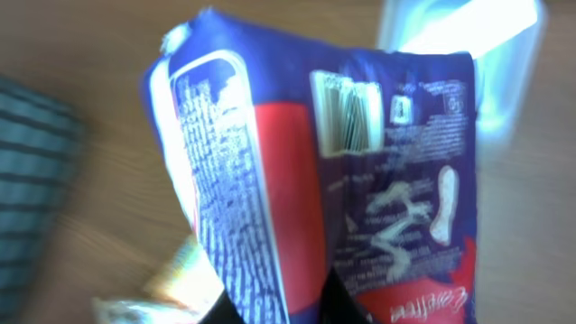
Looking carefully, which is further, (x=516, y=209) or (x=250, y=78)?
(x=516, y=209)

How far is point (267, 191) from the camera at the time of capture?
2.49 inches

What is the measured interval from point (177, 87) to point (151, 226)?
338mm

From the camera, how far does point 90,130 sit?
1.357 feet

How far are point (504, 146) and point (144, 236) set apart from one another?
0.395 metres

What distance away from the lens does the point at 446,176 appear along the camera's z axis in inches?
4.51

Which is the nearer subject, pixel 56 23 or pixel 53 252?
pixel 53 252

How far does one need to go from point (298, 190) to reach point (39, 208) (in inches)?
18.79

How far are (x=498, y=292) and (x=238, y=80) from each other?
0.288 m

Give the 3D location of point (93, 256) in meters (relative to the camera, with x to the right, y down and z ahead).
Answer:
(-0.253, 0.123, 0.375)

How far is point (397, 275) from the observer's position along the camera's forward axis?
10.6cm

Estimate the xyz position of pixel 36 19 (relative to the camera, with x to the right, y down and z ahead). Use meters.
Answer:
(-0.433, -0.245, 0.495)

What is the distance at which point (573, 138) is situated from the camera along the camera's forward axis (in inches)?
9.60

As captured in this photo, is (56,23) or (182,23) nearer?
(182,23)

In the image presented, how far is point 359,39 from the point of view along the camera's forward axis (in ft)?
1.028

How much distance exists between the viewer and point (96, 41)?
0.441 meters

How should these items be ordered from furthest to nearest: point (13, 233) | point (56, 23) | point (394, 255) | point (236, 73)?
1. point (56, 23)
2. point (13, 233)
3. point (394, 255)
4. point (236, 73)

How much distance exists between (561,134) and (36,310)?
24.84 inches

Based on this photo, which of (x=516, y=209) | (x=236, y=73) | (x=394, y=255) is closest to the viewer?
(x=236, y=73)

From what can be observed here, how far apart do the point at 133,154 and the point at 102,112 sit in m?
0.091

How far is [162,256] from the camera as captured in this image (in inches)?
13.54

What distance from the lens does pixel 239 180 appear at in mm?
64

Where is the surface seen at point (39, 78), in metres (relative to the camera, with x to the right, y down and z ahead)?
(-0.405, -0.135, 0.468)
